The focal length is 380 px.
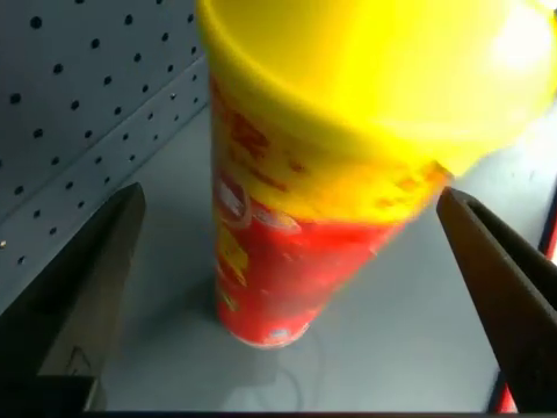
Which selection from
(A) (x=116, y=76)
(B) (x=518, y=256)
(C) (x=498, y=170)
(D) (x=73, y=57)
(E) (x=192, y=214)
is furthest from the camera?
(C) (x=498, y=170)

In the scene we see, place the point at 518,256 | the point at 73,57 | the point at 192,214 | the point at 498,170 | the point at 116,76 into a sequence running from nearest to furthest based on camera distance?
the point at 518,256 → the point at 73,57 → the point at 116,76 → the point at 192,214 → the point at 498,170

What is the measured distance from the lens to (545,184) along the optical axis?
0.328 m

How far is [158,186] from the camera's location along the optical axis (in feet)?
0.944

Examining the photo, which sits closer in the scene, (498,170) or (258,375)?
(258,375)

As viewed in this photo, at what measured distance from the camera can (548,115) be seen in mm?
373

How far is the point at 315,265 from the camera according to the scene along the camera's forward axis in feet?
0.335

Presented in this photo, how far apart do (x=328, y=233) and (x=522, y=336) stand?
0.164 ft

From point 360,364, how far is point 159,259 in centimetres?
14.7

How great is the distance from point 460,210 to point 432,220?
193 mm

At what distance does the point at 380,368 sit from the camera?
237mm

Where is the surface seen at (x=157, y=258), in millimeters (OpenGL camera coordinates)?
(-83, -34, -258)

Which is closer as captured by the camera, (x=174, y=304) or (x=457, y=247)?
(x=457, y=247)

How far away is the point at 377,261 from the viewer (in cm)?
27.4

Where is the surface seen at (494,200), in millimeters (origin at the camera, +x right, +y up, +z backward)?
(174, 7, -313)

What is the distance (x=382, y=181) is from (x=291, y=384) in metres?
0.194

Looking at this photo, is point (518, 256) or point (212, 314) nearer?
point (518, 256)

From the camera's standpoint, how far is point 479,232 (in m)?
0.105

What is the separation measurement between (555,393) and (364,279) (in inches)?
7.43

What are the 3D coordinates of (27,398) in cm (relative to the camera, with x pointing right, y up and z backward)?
(-3.9, -3.0, -5.8)

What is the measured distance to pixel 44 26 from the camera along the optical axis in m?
0.175

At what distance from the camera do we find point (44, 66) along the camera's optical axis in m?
0.184

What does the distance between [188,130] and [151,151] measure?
39mm
